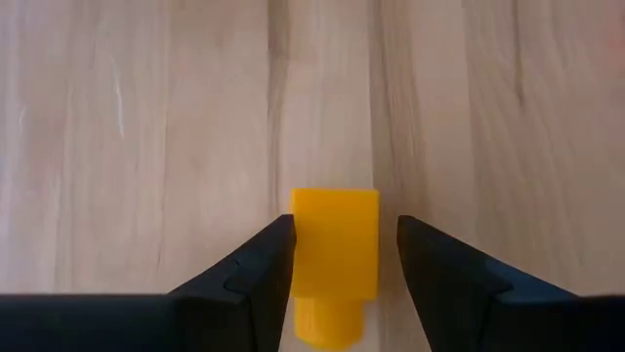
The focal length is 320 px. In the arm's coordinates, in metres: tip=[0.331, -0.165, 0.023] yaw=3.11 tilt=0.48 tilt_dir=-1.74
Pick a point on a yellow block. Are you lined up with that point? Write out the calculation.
Yellow block: pixel (335, 213)
Spot straight below the gripper: (344, 234)
Gap right in the image ≈ -0.003 m
Gap up in the image ≈ 0.007 m
Image right, in the arm's axes = (cos(yaw), sin(yaw)) = (cos(3.11), sin(3.11)) = (-1.000, 0.032)
Image up, in the arm's axes = (-sin(yaw), cos(yaw)) = (-0.032, -1.000)
Move = gap right * image right + gap up * image up = -0.003 * (-1.000, 0.032) + 0.007 * (-0.032, -1.000) = (0.003, -0.007) m
Goal = tip + move = (0.331, -0.165) + (0.003, -0.007) = (0.334, -0.172) m
Distance to move = sqrt(0.003^2 + (-0.007)^2) = 0.008 m
Lined up (within 0.02 m)? 0.008 < 0.02, so yes
